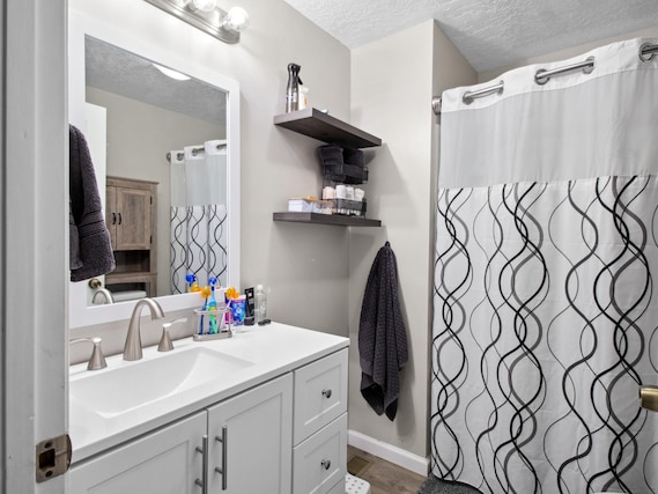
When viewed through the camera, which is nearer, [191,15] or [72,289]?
[72,289]

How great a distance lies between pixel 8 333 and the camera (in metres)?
0.40

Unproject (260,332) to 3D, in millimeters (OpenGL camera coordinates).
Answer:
(-274, -343, -1489)

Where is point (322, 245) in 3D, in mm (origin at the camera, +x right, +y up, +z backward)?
(-39, 6, -2041)

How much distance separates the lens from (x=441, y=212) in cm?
195

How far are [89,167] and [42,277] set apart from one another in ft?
1.90

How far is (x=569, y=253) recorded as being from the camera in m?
1.62

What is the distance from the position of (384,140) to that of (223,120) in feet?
3.14

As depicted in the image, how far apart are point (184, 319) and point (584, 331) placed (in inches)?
63.7

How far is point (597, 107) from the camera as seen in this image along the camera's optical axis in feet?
5.15

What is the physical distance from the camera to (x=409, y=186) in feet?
6.68

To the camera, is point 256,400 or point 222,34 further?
point 222,34

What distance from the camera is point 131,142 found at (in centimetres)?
125

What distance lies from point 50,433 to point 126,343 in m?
0.76

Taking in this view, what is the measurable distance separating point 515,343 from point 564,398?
28 cm

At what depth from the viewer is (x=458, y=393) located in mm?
1879

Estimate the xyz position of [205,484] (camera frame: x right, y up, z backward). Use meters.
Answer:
(-0.30, -0.57, -0.89)

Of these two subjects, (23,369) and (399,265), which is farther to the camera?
(399,265)

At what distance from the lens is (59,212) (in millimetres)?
451

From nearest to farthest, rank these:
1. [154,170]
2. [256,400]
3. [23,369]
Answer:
1. [23,369]
2. [256,400]
3. [154,170]

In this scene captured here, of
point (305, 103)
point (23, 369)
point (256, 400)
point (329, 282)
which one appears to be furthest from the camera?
point (329, 282)

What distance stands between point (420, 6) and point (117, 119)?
4.89ft

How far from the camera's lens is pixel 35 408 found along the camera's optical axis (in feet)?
1.40
